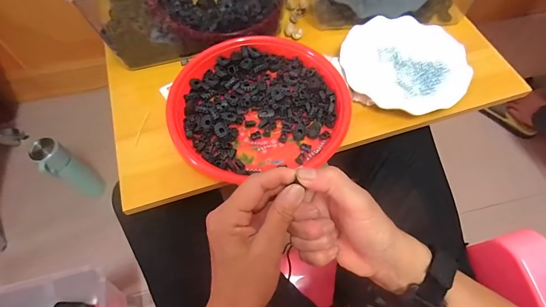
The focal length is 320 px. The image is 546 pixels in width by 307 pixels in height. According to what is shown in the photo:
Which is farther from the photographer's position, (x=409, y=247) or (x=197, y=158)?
(x=197, y=158)

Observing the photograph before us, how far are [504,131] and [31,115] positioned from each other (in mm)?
1550

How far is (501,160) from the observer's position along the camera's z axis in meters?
1.011

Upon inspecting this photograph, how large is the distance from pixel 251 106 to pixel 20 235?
0.929 m

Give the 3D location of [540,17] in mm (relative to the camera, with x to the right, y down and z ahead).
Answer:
(1077, -547, 1288)

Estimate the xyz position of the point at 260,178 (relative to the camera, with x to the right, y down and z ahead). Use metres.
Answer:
(-0.011, 0.020, 0.260)

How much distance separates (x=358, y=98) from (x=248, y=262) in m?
0.301

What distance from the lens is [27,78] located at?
1.026 metres

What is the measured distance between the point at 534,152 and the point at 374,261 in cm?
106.1

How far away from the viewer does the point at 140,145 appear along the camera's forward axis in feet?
1.409

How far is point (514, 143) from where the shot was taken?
3.293ft

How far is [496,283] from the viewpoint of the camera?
0.390 meters

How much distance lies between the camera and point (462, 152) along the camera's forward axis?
3.482 ft

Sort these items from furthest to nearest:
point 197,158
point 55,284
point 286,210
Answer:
1. point 55,284
2. point 197,158
3. point 286,210

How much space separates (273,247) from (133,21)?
0.402m

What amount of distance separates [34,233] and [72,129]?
0.389m

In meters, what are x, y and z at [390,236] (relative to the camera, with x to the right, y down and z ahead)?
(0.095, 0.068, 0.260)

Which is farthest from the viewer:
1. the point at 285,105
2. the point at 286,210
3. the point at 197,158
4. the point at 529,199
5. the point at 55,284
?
the point at 529,199

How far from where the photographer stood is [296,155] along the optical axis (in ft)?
1.358

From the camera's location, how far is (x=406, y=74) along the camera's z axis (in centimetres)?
48.4

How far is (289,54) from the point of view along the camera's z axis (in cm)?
49.1

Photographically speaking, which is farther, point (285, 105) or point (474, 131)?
point (474, 131)
